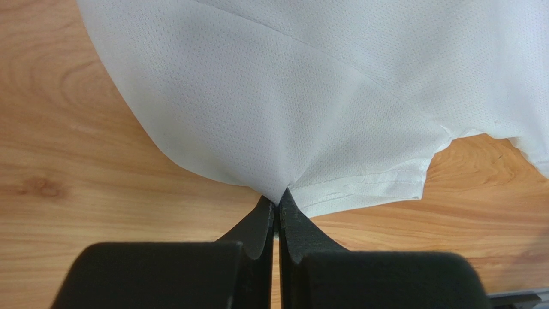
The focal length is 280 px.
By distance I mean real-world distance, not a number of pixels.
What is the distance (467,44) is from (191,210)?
0.167m

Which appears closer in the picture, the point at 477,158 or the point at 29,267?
the point at 29,267

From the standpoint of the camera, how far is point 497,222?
26.2cm

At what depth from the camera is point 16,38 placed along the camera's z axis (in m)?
0.088

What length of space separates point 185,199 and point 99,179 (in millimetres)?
39

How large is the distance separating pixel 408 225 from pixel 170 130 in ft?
0.620

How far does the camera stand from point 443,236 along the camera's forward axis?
244 millimetres

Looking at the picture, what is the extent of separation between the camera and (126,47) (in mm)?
98

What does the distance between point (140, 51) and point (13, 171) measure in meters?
0.071

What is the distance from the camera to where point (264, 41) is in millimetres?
111

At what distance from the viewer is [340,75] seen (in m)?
0.130

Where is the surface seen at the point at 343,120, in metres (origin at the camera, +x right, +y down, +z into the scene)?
(0.034, -0.019, 0.144)

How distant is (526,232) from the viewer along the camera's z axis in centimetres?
29.8

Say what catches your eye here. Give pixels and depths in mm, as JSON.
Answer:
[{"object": "cloth", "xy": [270, 116], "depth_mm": 127}]

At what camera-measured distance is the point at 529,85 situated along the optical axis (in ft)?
0.556

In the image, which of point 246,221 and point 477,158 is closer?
point 246,221

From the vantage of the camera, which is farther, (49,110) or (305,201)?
(305,201)

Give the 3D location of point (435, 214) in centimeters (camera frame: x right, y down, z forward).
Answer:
(12.5, 4.6, 22.0)
